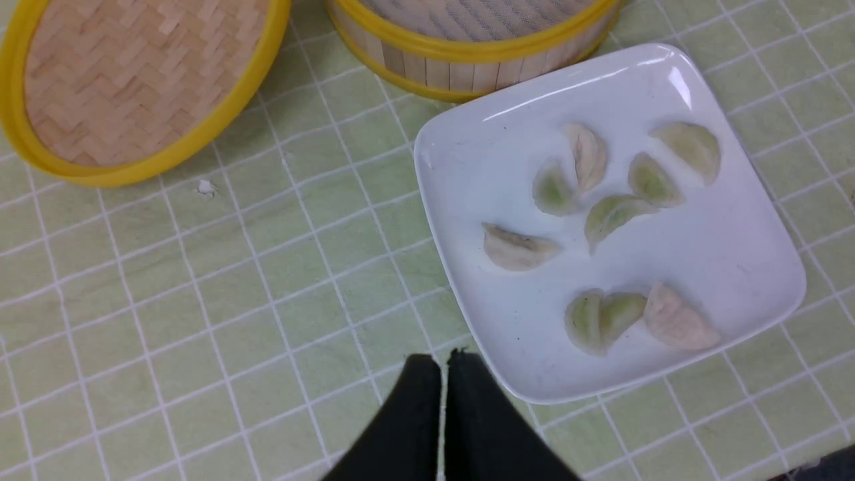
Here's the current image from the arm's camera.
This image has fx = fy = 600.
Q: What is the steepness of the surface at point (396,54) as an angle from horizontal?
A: about 87°
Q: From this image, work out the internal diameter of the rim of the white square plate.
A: about 264 mm
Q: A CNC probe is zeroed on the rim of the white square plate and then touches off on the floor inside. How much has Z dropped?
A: about 17 mm
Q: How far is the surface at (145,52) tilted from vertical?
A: about 77°
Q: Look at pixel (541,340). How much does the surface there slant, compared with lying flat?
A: about 2°
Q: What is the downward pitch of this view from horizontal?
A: about 74°
